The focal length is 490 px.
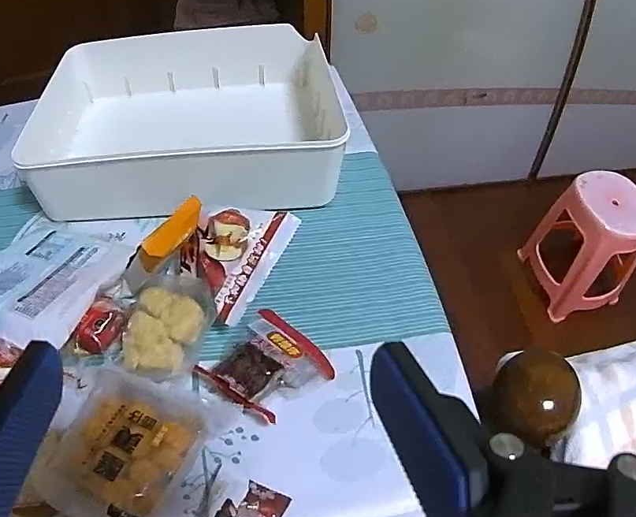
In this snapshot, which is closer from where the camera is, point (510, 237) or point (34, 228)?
point (34, 228)

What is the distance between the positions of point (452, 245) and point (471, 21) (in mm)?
603

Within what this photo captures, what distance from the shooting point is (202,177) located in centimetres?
40.7

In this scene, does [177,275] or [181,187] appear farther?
[181,187]

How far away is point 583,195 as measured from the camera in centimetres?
104.4

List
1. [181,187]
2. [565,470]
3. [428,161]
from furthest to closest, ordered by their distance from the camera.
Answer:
[428,161]
[181,187]
[565,470]

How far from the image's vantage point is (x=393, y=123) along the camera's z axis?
47.89 inches

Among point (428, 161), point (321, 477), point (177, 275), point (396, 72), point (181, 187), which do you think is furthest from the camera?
point (428, 161)

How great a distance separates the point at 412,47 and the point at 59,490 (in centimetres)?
109.6

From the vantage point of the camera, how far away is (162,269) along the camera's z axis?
35.7 centimetres

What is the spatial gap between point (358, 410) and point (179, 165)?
24.6 cm

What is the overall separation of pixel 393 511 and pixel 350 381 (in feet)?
0.348

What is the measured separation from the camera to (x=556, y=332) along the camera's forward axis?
1168 mm

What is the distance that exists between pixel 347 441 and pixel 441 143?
112.3 centimetres

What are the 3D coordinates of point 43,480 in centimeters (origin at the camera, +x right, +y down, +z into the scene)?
(-16.9, 15.1, 25.4)

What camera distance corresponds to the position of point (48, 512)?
26.6 cm

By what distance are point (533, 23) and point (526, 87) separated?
0.199 m

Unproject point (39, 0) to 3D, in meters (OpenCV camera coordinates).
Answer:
(-0.901, -0.868, 1.243)

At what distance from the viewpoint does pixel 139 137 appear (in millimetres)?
520

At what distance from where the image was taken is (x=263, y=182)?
0.423 metres

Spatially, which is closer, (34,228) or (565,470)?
(565,470)

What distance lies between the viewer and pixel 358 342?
1.247 ft

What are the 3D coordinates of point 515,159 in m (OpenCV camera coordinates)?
(0.639, -0.293, 1.421)
